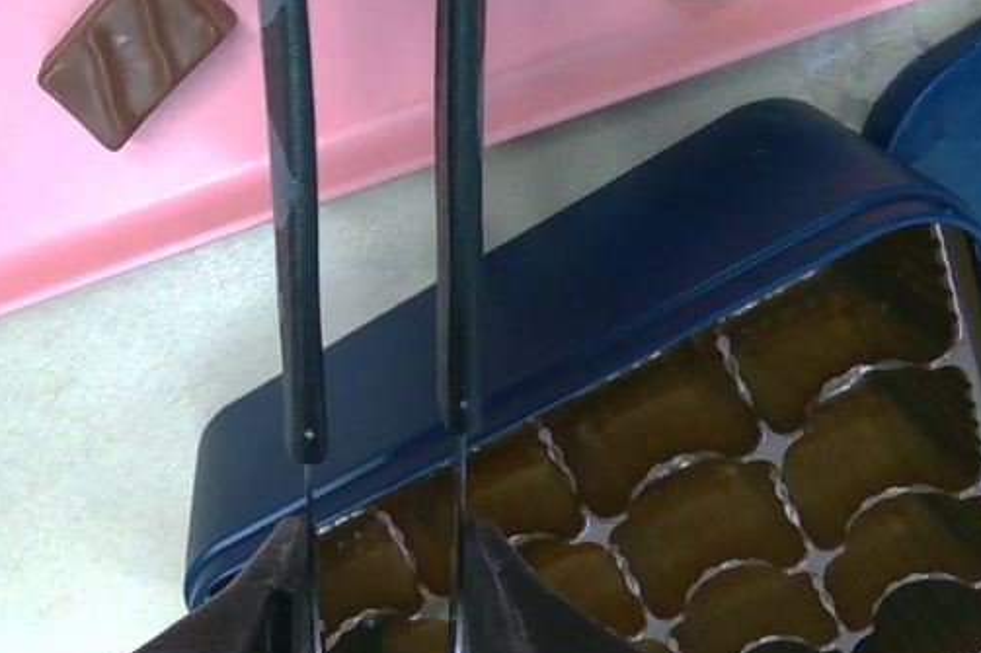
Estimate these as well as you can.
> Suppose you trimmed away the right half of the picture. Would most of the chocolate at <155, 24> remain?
yes
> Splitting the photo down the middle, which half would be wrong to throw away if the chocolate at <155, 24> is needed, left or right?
left
